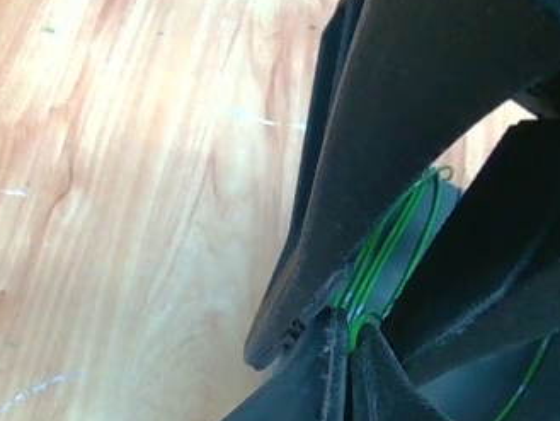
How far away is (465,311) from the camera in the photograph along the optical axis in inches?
5.01

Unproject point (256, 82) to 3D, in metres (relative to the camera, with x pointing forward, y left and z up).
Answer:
(0.392, 0.011, 0.067)

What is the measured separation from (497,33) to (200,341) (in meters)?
0.275

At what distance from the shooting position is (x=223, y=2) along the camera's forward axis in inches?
16.16

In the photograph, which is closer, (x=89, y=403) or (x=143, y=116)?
(x=89, y=403)

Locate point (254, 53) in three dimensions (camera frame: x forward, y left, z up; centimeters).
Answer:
(39.9, 1.2, 8.3)

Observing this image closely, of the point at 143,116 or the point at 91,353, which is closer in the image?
the point at 91,353

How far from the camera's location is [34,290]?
1.078 feet

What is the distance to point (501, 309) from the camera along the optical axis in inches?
4.71

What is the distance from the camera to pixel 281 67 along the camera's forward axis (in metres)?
0.398

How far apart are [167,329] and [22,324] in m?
0.060

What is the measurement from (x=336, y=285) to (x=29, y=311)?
21.6 centimetres

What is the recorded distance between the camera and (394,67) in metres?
0.088

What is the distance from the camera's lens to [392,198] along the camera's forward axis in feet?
0.364

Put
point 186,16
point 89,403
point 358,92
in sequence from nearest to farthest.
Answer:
point 358,92, point 89,403, point 186,16

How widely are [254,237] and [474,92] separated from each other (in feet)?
0.898

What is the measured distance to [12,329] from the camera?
1.051ft

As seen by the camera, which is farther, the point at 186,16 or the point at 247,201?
the point at 186,16

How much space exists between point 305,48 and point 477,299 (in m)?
0.300

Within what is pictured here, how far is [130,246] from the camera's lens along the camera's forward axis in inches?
13.52

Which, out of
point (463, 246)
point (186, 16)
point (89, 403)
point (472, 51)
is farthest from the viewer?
point (186, 16)

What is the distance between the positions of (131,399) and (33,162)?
0.121 m

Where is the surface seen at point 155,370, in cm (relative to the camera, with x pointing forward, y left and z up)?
(32.1, 5.3, -6.9)
